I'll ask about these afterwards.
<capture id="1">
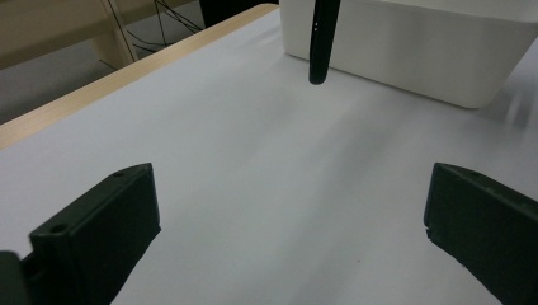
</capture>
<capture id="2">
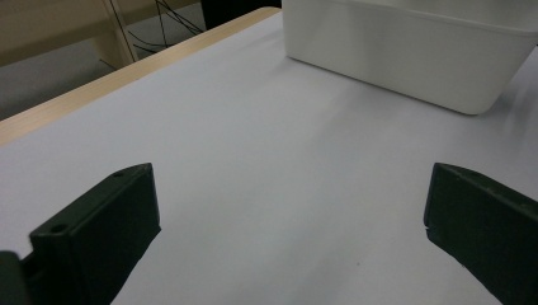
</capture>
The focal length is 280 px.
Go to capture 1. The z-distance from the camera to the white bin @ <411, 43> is 28.7cm.
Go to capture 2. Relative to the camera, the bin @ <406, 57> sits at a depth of 29.8cm.
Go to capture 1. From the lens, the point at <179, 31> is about 185.6cm away.
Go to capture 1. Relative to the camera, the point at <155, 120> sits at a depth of 31.5cm.
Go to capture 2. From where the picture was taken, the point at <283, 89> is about 35.6cm away.
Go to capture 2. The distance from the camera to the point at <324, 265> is 19.1cm.
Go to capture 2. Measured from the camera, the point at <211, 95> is 34.9cm away.
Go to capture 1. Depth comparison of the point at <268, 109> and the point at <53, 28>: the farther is the point at <53, 28>.
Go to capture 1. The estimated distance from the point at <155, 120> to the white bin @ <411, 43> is 29.2cm.
